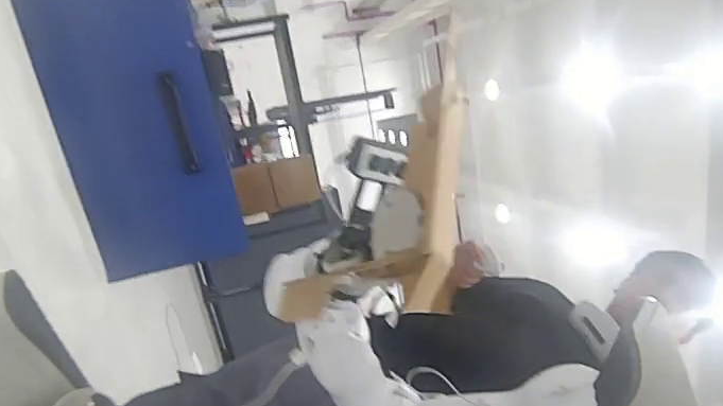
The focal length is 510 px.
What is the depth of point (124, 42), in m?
0.654
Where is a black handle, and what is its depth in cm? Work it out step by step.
Location: (164, 81)
Opposite edges: (165, 73), (193, 173)
Size in pixels = √((193 − 165)² + (173 − 73)²) = 104 px
Physical size ≈ 13.6 cm
Depth = focal length × physical size / size in pixels = 510 × 13.6 / 104 = 66.7 cm
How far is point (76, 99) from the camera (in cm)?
63.7
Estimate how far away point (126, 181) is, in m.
0.683
